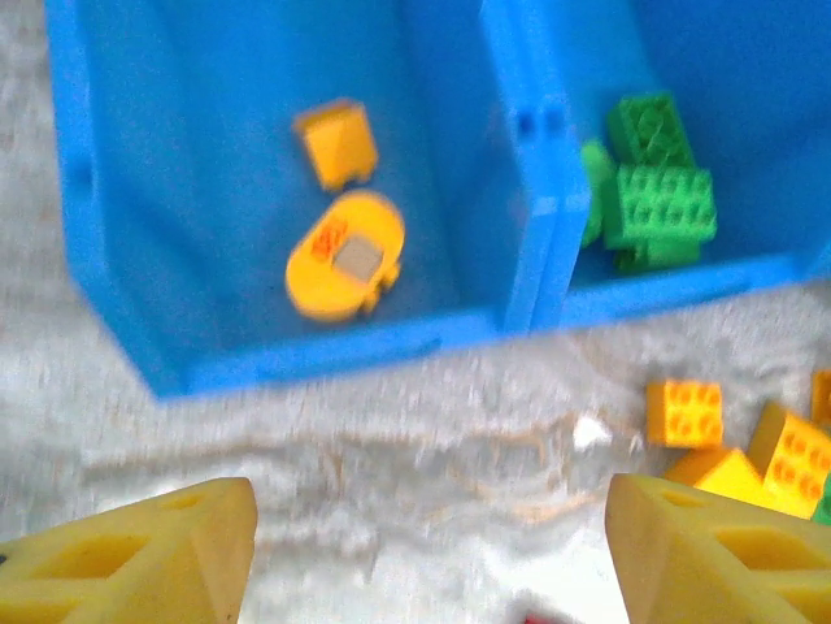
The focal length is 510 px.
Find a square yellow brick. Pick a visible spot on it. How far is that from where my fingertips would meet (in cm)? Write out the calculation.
Where the fingertips would meet: pixel (429, 504), depth ≈ 9.3 cm
Square yellow brick: pixel (335, 133), depth ≈ 24.9 cm
Forward = object depth − fingertip depth = 24.9 − 9.3 = 15.6 cm
Right of the fingertips ≈ -4.4 cm
Down from the fingertips ≈ -12.3 cm
Straight-line distance = √(forward² + right² + down²) = √(15.6² + (-4.4)² + (-12.3)²) = 20.3 cm
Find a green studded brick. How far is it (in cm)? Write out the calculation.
Position in the image: (599, 163)
Opposite edges: (598, 140), (599, 237)
Size in pixels = √((599 − 598)² + (237 − 140)²) = 97 px
Actual size ≈ 5.1 cm
Depth = focal length × actual size / size in pixels = 510 × 5.1 / 97 = 26.8 cm
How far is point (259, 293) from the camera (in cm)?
25.9
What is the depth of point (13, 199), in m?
0.253
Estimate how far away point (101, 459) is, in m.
0.237
